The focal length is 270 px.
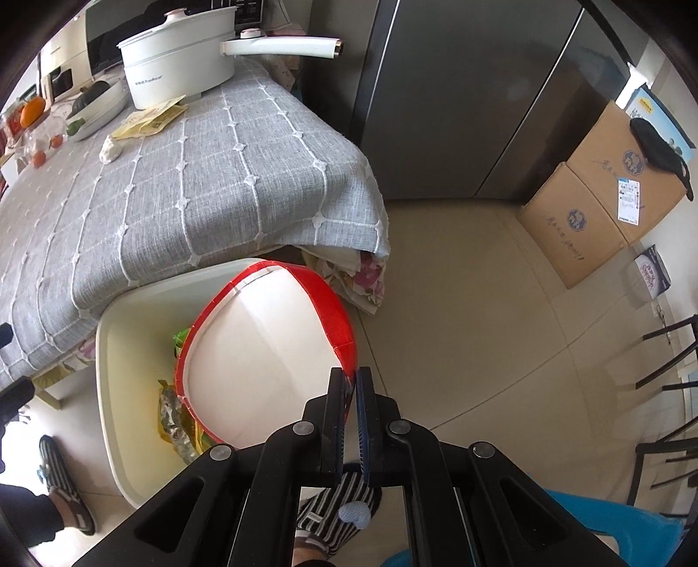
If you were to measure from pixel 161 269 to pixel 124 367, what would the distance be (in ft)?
0.404

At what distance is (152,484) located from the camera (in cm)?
16.7

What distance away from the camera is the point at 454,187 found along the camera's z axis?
2.079ft

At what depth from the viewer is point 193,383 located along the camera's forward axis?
0.149m

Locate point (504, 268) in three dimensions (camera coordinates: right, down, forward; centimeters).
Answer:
(43.0, -10.5, 66.2)

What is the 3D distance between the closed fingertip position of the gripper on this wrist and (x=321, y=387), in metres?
0.025

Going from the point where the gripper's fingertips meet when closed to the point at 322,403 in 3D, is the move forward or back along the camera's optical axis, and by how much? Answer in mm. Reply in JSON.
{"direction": "back", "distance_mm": 30}

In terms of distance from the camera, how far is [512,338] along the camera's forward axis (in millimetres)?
581

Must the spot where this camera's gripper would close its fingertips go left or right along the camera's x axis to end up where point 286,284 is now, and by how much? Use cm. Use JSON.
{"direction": "left", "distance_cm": 4.4}

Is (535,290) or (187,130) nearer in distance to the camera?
(187,130)

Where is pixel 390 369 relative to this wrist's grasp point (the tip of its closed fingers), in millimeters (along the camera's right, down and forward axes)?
(74, 86, 376)

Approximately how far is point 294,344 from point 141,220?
210 millimetres

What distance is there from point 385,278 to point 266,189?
1.253 ft

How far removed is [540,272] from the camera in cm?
69.2

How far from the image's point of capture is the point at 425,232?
648 mm

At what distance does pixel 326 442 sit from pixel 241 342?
4.38 inches

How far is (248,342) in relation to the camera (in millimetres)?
164

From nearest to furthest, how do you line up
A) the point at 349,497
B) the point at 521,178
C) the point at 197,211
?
1. the point at 197,211
2. the point at 349,497
3. the point at 521,178

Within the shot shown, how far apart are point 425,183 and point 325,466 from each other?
65.8 cm

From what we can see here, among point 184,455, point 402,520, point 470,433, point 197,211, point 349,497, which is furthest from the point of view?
point 470,433

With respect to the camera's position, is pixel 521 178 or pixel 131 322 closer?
pixel 131 322

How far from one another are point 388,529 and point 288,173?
59.7 centimetres

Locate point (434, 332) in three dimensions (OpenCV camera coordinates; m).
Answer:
(0.177, 0.056, 0.550)

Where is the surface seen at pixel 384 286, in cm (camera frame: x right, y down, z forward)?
(6.3, -3.7, 51.2)

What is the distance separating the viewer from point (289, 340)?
159mm

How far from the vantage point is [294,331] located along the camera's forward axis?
16.0cm
